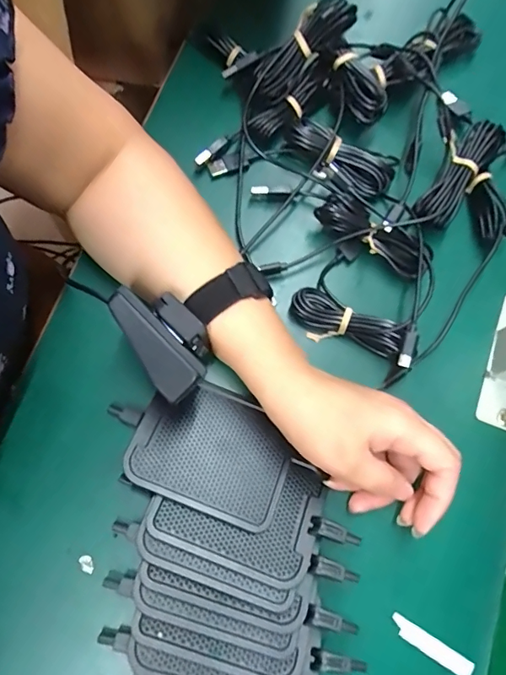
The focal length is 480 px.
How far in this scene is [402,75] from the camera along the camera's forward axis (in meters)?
0.369

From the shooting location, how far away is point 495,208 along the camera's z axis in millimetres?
353

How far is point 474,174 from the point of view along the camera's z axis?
355 millimetres

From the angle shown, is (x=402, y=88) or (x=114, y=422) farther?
(x=402, y=88)

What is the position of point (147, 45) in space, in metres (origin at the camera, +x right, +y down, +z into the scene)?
(-0.089, -0.246, 0.406)

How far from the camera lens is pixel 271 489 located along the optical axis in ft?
0.995

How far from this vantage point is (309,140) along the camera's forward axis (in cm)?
37.0

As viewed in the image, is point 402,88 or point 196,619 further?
point 402,88

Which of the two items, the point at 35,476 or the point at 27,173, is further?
the point at 35,476

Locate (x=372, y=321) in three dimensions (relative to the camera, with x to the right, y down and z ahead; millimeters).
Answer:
(81, -11, 327)

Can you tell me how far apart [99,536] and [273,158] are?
29.2 cm

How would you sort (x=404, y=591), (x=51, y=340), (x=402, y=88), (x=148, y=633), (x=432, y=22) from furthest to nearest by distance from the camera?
(x=432, y=22), (x=402, y=88), (x=51, y=340), (x=404, y=591), (x=148, y=633)

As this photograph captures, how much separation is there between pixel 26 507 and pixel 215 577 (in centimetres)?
13.1

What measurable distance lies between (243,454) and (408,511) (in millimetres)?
109

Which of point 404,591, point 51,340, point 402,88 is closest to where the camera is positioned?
point 404,591

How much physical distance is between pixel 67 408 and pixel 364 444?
0.676 ft

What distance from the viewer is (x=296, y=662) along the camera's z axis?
0.275 meters

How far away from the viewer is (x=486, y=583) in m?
0.318

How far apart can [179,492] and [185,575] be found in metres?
0.047

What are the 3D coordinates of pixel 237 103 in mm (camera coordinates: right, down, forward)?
(-13, -194, 399)

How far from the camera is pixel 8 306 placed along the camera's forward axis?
267 millimetres

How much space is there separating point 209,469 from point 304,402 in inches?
3.09

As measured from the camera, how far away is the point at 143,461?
0.302 m
